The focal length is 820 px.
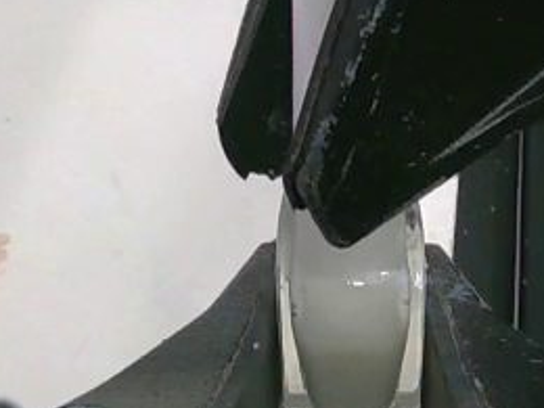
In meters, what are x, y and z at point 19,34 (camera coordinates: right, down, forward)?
(-0.154, -0.104, 0.518)

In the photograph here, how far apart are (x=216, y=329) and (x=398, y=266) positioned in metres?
0.026

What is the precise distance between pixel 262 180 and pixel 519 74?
0.356 metres

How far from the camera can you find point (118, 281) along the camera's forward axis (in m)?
0.426

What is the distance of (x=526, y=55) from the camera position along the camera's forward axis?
0.343ft

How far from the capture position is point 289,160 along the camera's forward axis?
107 mm

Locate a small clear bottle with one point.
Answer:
(350, 375)

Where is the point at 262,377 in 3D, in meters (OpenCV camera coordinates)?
(-0.001, 0.021, 0.102)

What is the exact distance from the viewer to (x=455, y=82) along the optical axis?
0.333 ft

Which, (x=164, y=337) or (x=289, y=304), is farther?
(x=164, y=337)

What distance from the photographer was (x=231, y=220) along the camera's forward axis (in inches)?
17.57

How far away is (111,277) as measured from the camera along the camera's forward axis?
0.428 m

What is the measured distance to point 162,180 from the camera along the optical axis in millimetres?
460

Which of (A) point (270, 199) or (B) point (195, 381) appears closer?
(B) point (195, 381)

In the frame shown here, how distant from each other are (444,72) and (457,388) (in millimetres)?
38

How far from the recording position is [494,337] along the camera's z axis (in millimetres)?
101

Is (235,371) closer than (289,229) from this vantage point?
Yes
